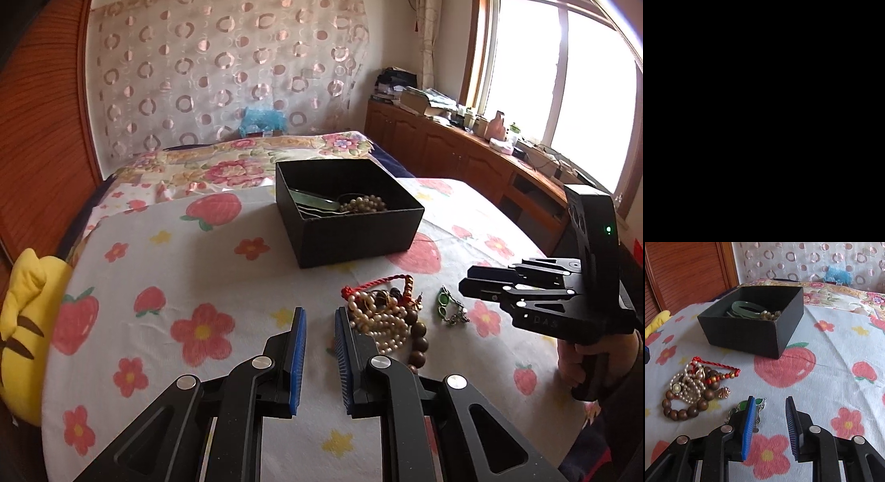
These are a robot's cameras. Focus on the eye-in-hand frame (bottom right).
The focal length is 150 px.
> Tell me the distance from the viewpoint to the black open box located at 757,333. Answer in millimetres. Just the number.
169
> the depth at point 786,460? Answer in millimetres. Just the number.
104
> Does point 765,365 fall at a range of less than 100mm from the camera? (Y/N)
N
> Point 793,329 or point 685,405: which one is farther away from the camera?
point 793,329
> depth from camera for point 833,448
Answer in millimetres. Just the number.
59
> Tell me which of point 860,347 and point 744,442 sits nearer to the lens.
point 744,442
